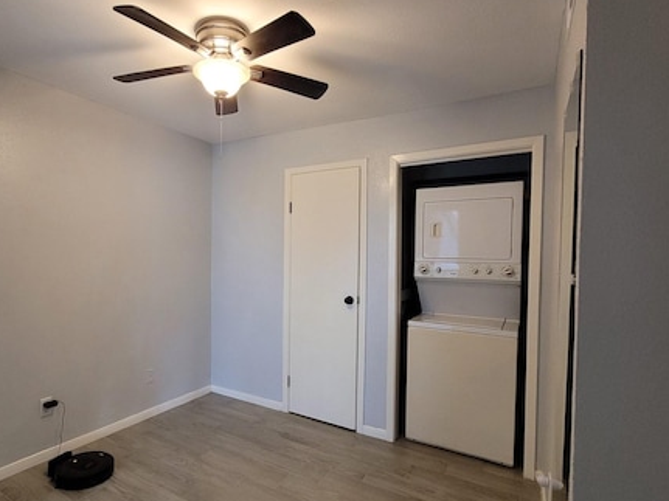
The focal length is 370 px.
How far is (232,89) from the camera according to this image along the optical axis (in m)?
1.64

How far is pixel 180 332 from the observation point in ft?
10.3

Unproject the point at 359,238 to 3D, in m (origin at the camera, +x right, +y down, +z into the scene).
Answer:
(0.16, -0.08, 2.93)

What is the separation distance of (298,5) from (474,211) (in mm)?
1807

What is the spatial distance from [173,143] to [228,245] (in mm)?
1008

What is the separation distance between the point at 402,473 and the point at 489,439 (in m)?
0.65

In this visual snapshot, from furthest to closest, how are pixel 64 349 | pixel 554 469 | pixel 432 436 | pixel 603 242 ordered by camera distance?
1. pixel 432 436
2. pixel 64 349
3. pixel 554 469
4. pixel 603 242

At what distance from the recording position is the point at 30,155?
6.91 feet

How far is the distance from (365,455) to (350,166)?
2.11 metres

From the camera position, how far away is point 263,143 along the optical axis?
3.30 metres

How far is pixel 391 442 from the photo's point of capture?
8.98 feet

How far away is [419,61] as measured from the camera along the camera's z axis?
2.12 meters

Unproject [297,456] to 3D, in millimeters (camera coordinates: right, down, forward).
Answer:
(-274, 1423, 2438)

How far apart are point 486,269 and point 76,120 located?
2.99 meters

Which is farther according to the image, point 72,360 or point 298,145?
point 298,145

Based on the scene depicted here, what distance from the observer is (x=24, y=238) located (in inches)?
81.2

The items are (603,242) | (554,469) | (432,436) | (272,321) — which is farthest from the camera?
(272,321)

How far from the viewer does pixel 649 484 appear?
2.92 feet

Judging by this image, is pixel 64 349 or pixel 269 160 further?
pixel 269 160

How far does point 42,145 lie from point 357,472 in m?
2.88

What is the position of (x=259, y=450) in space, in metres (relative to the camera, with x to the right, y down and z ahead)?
(-0.54, 1.41, 2.47)

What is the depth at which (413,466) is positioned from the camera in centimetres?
245

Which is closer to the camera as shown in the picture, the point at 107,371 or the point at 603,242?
the point at 603,242
